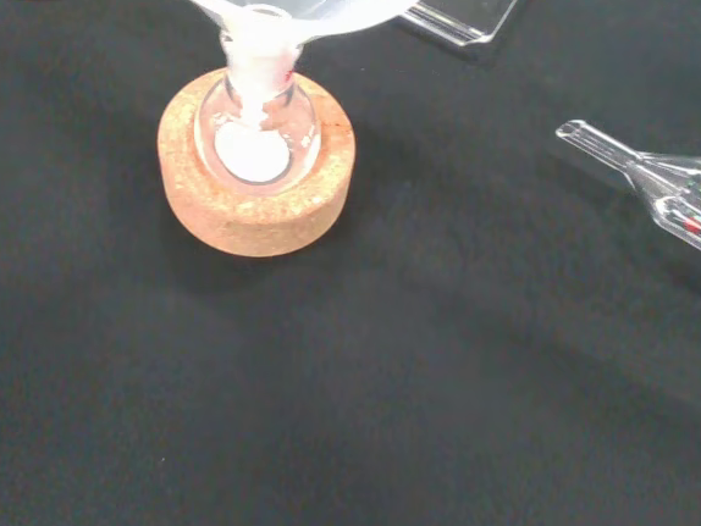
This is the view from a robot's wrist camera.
Taking depth into account, the surface at (551, 184) and the flask seen at (255, 126) are 14.7 cm apart.
Taking depth into account, the surface at (666, 14) and the surface at (385, 284) are 24.1 cm apart.
Taking depth into account, the surface at (268, 259) and the surface at (446, 209) are 8.4 cm apart.
Taking depth into account, the surface at (351, 355) and the surface at (247, 493) are 6.5 cm apart.
Checking the surface at (247, 493) against the surface at (385, 284), the farther from the camera turns out to be the surface at (385, 284).
Between the flask seen at (255, 126) and the surface at (666, 14), the nearer to the camera turns out to be the flask seen at (255, 126).
Between the surface at (351, 355) and the surface at (551, 184), the nearer to the camera turns out to be the surface at (351, 355).
